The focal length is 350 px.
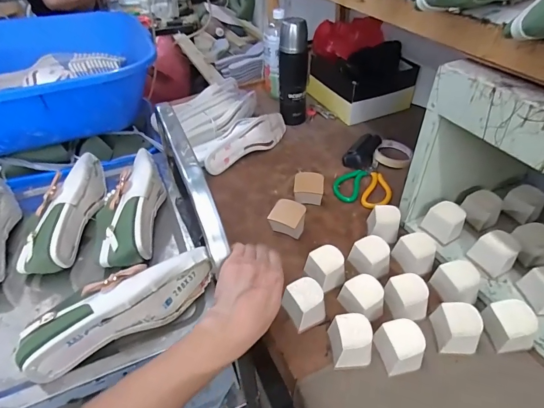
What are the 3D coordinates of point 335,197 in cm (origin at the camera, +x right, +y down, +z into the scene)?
(12.4, -1.3, 69.0)

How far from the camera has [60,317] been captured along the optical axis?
1.367ft

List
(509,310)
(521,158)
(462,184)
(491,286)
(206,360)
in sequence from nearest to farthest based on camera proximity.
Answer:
(206,360) < (521,158) < (509,310) < (491,286) < (462,184)

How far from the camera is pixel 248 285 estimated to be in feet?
1.271

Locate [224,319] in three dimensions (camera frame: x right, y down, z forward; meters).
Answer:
(-0.050, 0.121, 0.370)

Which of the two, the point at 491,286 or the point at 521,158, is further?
the point at 491,286

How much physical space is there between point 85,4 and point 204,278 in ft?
6.220

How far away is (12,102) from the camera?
0.633 meters

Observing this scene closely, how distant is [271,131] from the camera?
0.822 metres

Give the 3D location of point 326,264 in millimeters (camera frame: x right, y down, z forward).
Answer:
(80, 89, 517)

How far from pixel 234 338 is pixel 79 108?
60.5 cm

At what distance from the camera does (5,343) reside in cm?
45.4

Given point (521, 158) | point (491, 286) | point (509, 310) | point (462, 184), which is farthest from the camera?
point (462, 184)

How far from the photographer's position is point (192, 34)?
1439mm

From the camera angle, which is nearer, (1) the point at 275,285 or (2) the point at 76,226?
(1) the point at 275,285

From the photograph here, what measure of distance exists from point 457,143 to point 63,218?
61.0cm

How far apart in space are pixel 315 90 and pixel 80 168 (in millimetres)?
635

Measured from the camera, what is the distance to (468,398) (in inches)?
16.32

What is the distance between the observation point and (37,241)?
517 millimetres

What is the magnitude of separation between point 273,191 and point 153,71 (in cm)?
106.8

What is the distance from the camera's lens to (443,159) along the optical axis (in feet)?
1.802

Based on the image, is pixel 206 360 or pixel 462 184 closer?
pixel 206 360

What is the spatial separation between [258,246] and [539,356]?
38.3 centimetres
